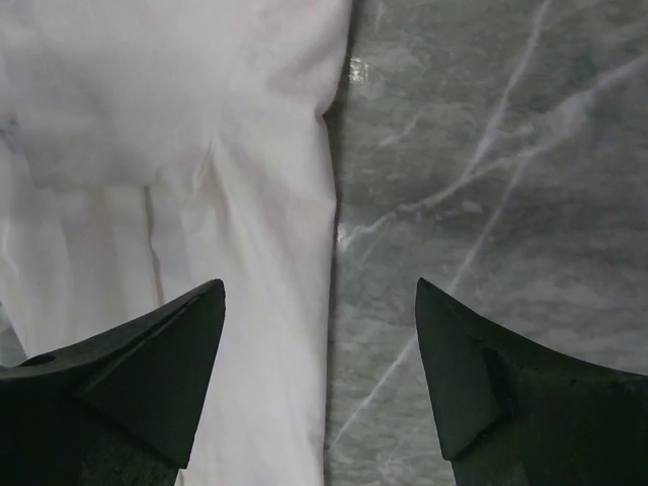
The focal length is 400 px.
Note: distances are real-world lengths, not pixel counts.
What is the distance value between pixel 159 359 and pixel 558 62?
17.9cm

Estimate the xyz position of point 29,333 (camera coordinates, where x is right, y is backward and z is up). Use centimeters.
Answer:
(-22.1, -28.7, -6.8)

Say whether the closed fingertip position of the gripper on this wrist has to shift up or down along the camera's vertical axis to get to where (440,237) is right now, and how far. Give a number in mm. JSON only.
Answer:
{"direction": "up", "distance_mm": 20}

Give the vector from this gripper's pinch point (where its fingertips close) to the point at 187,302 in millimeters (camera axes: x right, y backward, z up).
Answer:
(-37, 32, 0)

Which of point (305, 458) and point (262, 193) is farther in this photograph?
point (305, 458)

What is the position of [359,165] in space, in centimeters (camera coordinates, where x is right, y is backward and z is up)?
(1.3, -19.3, 3.6)

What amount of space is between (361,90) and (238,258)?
4.34 inches

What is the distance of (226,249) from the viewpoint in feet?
0.728

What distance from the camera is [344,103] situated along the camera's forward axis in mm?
185

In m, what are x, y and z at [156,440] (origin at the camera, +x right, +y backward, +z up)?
(-0.042, -0.093, -0.047)

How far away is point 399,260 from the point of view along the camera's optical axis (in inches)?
8.06

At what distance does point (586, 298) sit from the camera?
0.618 ft

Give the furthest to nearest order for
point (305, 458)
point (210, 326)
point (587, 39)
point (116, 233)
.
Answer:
point (305, 458), point (116, 233), point (587, 39), point (210, 326)

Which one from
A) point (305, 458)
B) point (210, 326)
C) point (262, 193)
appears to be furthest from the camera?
point (305, 458)

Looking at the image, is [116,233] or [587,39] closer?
[587,39]

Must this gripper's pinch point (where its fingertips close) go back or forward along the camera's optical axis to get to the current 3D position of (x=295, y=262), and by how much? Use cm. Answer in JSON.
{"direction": "forward", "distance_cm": 6.4}

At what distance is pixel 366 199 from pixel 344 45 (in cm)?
7.0

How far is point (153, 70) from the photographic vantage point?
199mm

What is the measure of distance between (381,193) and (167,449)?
0.453 feet

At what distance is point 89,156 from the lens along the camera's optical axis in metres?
0.224

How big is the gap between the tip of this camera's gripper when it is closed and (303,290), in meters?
0.068

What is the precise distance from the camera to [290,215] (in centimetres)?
20.6

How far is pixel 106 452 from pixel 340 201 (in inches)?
5.85

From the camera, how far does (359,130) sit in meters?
0.187

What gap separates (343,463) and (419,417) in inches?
2.66

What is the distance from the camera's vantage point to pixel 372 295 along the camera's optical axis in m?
0.215

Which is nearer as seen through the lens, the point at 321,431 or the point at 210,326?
the point at 210,326
